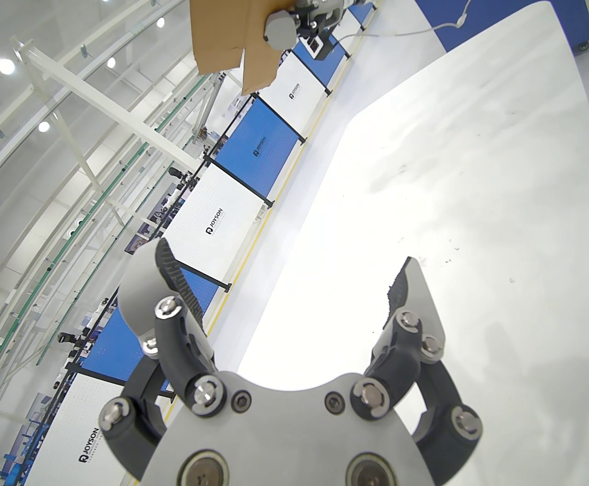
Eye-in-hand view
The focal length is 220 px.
- Checking: how far is the surface at 53,158 from my camera right now in cm? A rough figure will do. Just the number.
= 361
- Is the surface at 194,238 or is the surface at 87,111 the farther one from the camera?
= surface at 87,111
- how far away is the surface at 194,238 from the surface at 53,158
Report lengths in cm. A rough figure will do. Just the number.
= 343
- Work out whether the surface at 106,50 or the surface at 248,34 is the more distant one.
= surface at 106,50
- How far does the camera sit from the surface at 446,211 in cm? A rough figure will do. Just the number.
= 34
